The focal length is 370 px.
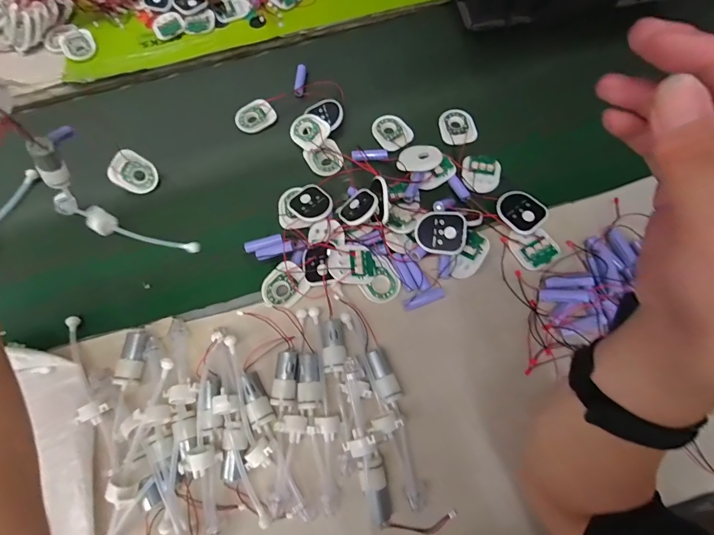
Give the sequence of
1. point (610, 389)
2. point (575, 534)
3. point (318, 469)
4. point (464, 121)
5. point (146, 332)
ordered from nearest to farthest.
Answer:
point (610, 389)
point (575, 534)
point (318, 469)
point (146, 332)
point (464, 121)

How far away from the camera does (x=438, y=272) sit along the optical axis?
1.490 ft

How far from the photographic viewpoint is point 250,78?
638mm

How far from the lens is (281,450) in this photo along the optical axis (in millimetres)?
401

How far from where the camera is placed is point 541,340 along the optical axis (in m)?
0.430

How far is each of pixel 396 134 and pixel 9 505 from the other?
1.737ft

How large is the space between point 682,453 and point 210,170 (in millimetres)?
737

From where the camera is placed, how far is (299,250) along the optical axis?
0.475 metres

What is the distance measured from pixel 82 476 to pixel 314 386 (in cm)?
26.3

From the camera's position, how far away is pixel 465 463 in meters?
0.399

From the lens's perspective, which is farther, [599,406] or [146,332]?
[146,332]

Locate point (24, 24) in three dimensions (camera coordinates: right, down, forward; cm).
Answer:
(-54.5, -39.9, 61.2)

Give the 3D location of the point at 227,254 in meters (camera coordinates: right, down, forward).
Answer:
(-0.226, -0.022, 0.652)

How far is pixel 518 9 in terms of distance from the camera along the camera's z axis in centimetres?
60.6

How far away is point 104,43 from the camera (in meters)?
0.626

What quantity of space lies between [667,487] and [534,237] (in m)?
0.296

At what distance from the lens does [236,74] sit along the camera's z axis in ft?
2.073

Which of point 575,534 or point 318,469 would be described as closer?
point 575,534

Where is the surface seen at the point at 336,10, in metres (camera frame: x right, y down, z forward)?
(-0.036, -0.447, 0.648)

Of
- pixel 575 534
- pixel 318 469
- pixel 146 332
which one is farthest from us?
pixel 146 332

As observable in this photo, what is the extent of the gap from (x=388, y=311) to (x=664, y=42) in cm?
33.4

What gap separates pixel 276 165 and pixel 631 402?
59.1cm

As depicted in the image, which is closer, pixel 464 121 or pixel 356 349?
pixel 356 349
